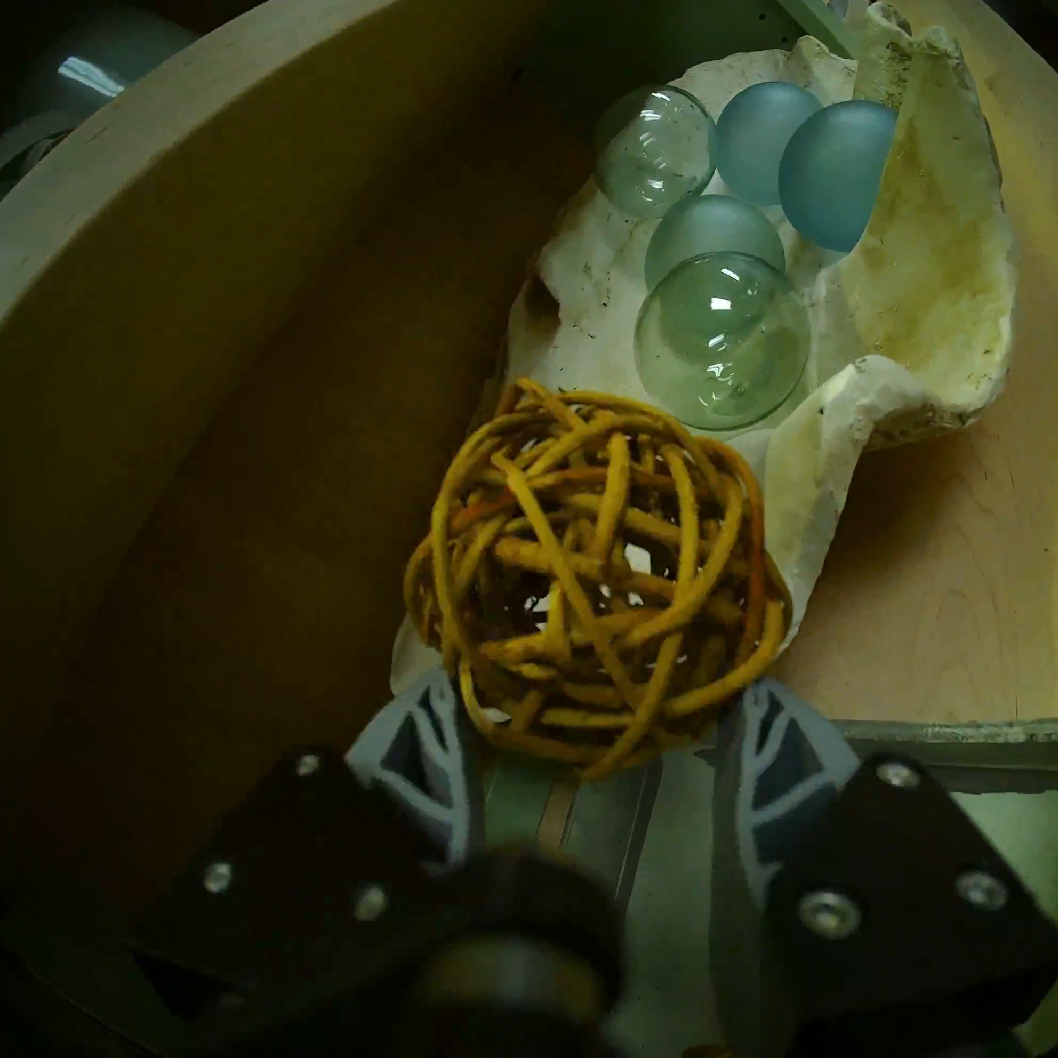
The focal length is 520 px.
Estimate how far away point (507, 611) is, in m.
0.102
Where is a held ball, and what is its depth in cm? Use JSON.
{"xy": [590, 583], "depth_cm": 9.2}
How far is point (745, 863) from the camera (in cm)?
6.5
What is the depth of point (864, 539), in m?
0.287
